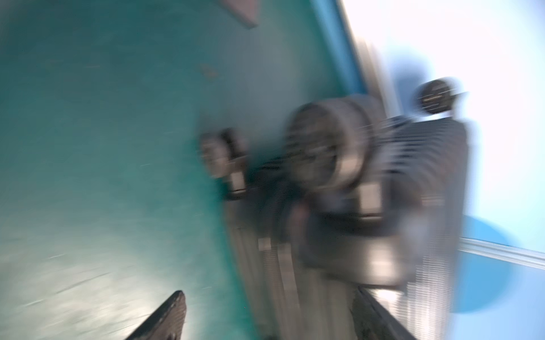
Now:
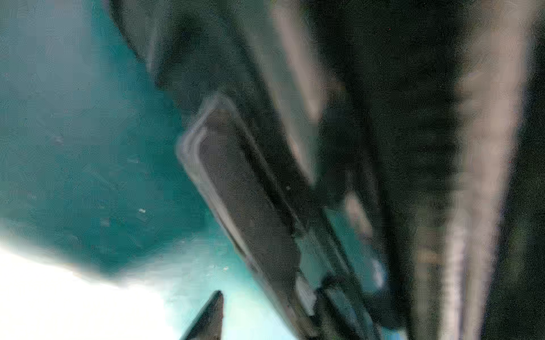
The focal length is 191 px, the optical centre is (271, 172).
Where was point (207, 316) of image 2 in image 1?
on the gripper
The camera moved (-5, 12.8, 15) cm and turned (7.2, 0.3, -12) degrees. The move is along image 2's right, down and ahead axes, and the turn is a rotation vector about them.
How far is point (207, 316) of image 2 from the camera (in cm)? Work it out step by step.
Same point in image 1: it moves with the camera, so can't triangulate
Depth by eye ≈ 7.1 cm
